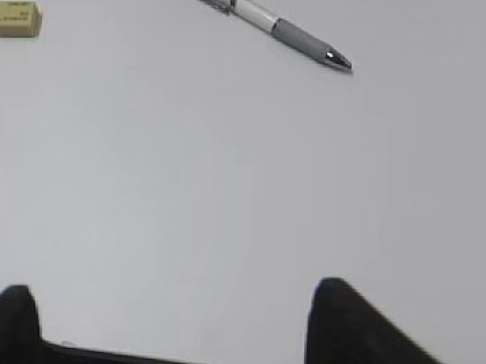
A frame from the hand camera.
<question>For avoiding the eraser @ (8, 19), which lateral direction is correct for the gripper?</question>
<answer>right</answer>
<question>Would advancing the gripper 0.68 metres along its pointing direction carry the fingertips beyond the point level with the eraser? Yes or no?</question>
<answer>yes</answer>
